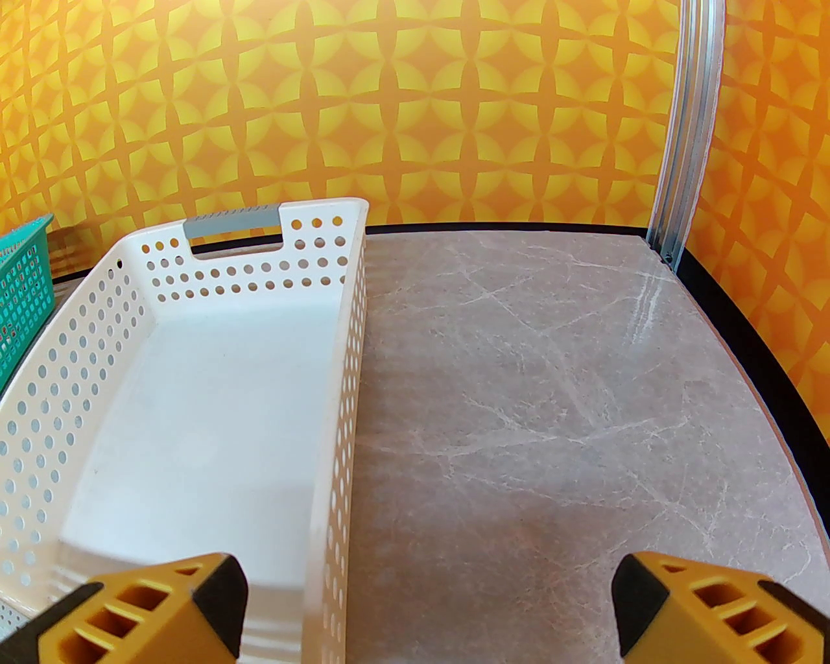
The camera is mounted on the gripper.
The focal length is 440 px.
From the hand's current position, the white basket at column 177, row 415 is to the left.
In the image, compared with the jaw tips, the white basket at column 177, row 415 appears higher.
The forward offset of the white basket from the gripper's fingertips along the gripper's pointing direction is 143 millimeters.
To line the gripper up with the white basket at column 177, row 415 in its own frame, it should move 157 millimeters left and 62 millimeters down.
